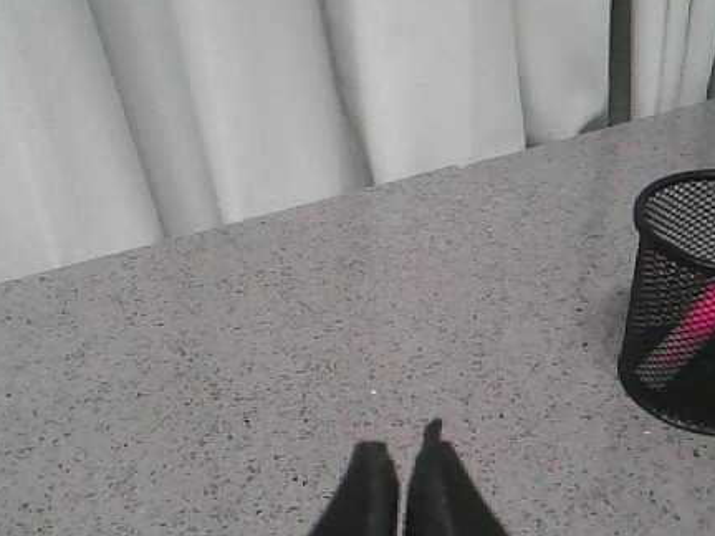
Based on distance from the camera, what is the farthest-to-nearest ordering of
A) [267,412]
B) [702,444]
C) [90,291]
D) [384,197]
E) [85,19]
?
[384,197] > [90,291] > [85,19] > [267,412] > [702,444]

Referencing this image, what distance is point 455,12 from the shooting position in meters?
0.54

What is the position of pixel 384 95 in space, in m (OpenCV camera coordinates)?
(0.019, -0.120, 0.567)

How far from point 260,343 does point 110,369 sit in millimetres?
81

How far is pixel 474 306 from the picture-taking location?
0.47 m

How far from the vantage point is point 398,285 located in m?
0.49

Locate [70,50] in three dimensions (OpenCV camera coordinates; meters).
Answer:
(-0.157, -0.120, 0.462)

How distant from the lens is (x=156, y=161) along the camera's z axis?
546 mm

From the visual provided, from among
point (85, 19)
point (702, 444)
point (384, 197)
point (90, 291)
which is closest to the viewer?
point (702, 444)

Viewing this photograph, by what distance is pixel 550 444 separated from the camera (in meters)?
0.38

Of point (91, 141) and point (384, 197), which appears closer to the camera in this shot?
point (91, 141)

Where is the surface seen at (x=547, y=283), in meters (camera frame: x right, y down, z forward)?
(0.114, 0.009, 0.485)

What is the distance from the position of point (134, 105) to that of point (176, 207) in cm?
7.8

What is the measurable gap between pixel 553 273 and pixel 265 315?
0.18 metres

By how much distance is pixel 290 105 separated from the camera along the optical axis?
544 mm

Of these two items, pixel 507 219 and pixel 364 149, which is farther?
pixel 364 149

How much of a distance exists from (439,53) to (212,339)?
250 mm

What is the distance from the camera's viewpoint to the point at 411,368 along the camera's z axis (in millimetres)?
432

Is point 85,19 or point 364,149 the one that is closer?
point 85,19

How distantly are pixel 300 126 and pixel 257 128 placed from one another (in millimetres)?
32

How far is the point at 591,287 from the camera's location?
47.8cm

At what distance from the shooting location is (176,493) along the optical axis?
1.233ft

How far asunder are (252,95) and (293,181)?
0.07m
